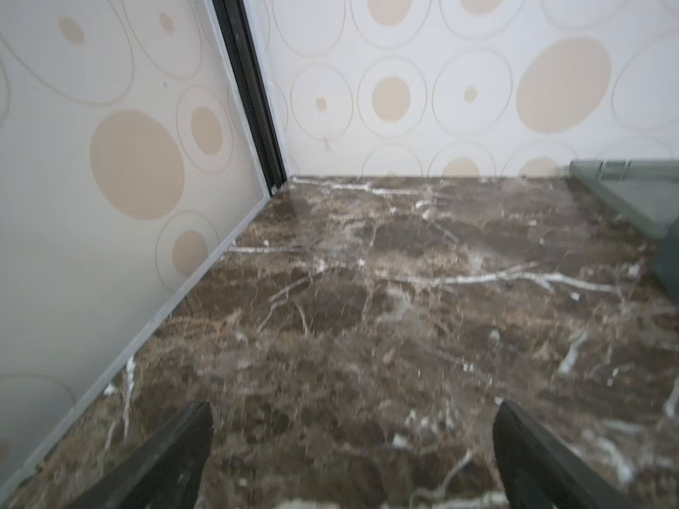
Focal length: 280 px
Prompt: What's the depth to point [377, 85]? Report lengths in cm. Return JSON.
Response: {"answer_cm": 41.8}

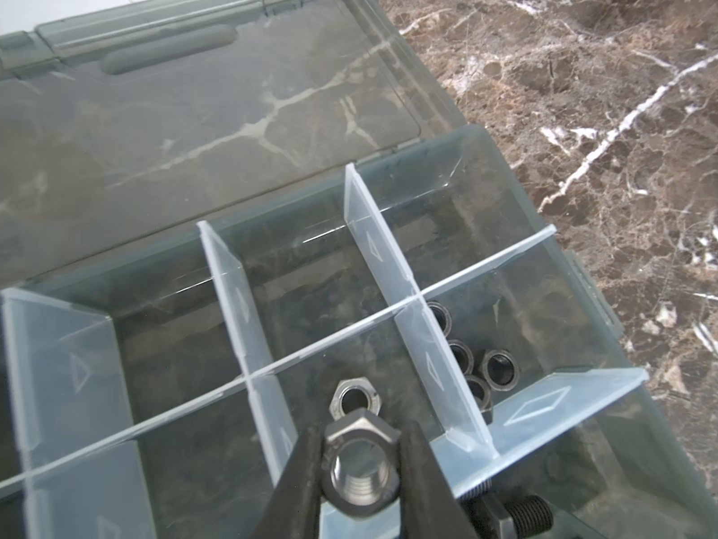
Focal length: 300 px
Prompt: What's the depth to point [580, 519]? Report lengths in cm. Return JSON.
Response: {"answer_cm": 15.5}

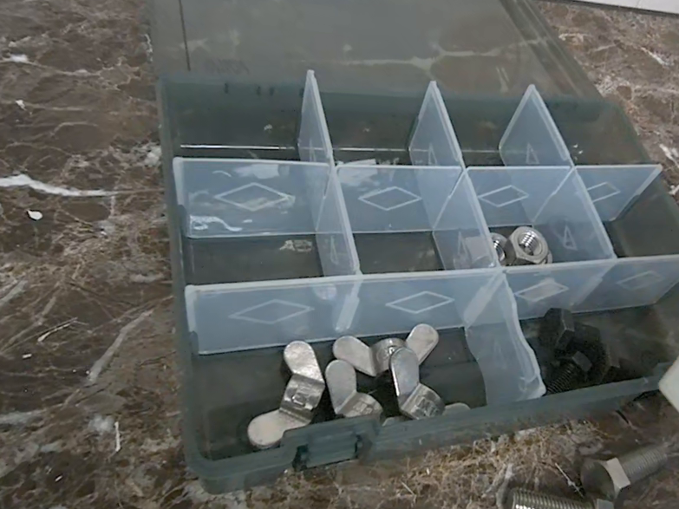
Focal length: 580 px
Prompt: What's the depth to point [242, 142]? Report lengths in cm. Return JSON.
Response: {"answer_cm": 36.2}

